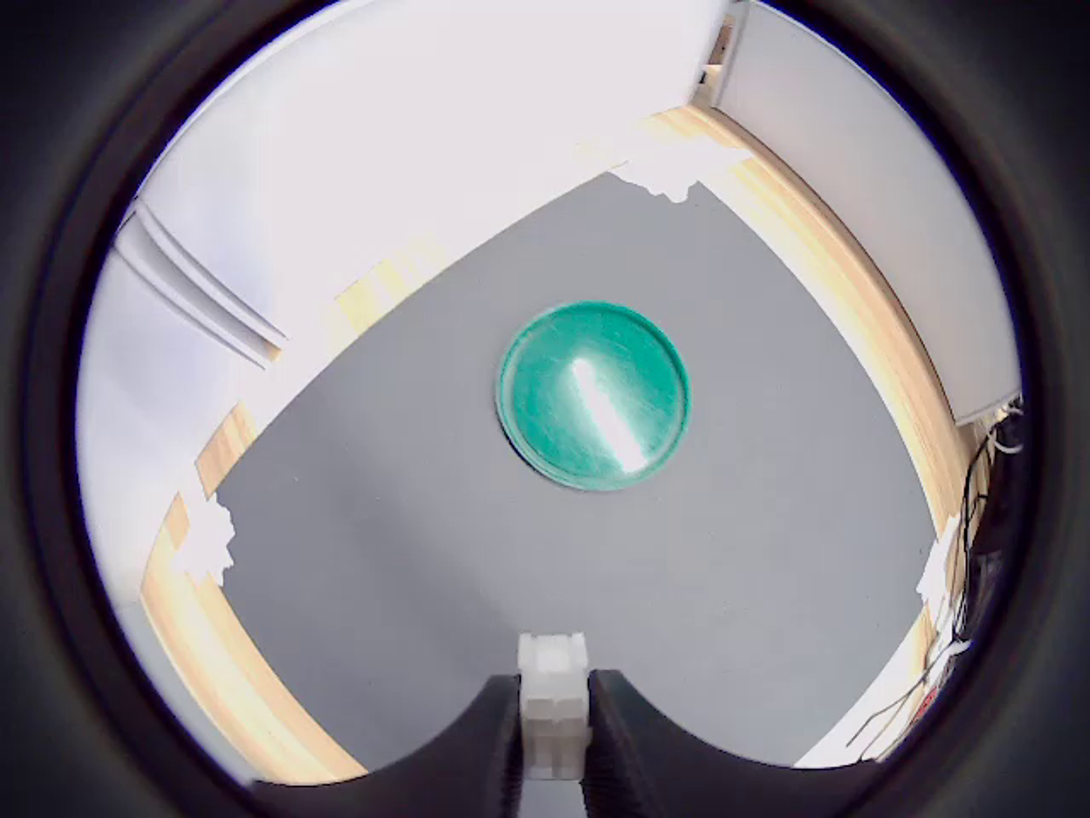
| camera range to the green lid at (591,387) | 21.8 cm |
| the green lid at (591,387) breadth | 8.6 cm |
